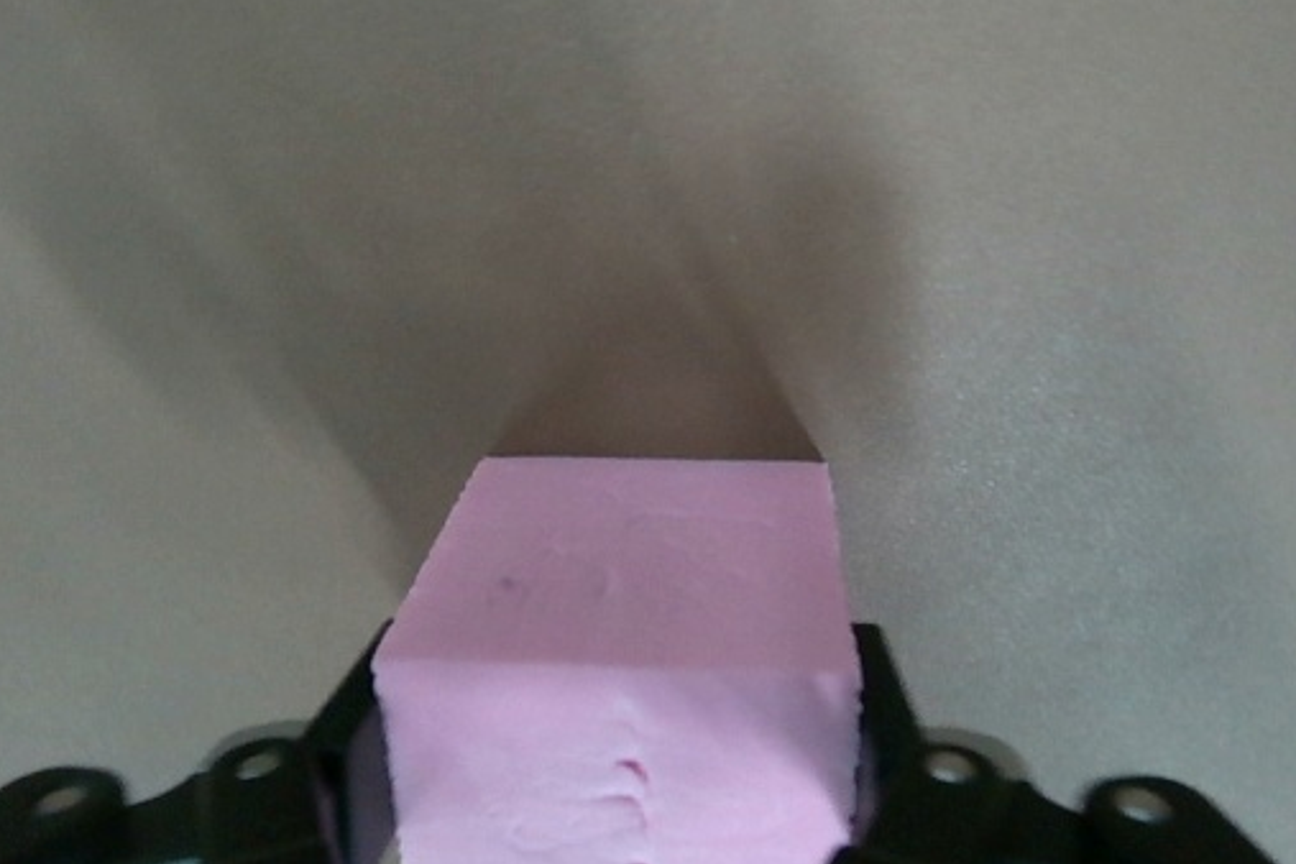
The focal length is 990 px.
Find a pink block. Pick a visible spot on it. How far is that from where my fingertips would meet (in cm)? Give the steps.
Where the fingertips would meet: pixel (631, 702), depth ≈ 16.4 cm
Pink block: pixel (614, 668), depth ≈ 12.2 cm
Ahead = object depth − fingertip depth = 12.2 − 16.4 = -4.2 cm
Right of the fingertips ≈ 0.1 cm
Down from the fingertips ≈ -2.0 cm
Distance = √(ahead² + right² + down²) = √((-4.2)² + 0.1² + (-2.0)²) = 4.7 cm
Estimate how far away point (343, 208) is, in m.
0.167
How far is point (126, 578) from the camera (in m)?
0.194
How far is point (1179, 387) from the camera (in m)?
0.169
